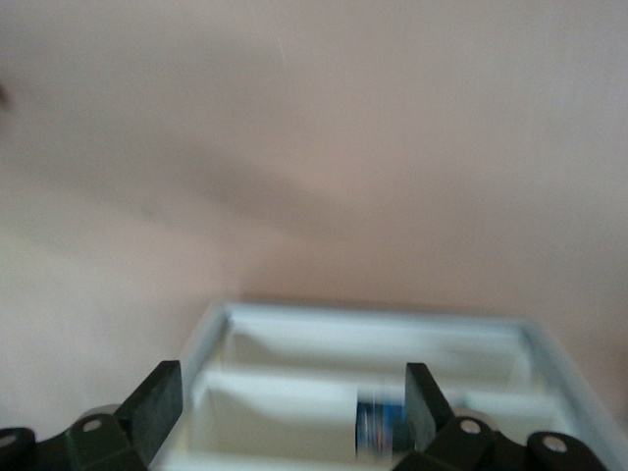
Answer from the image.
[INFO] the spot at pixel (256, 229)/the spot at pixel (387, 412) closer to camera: spot at pixel (387, 412)
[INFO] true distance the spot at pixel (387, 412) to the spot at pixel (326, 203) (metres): 0.158
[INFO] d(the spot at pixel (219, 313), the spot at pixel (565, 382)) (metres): 0.273
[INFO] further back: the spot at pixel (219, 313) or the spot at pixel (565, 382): spot at pixel (219, 313)
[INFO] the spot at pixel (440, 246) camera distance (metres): 0.308
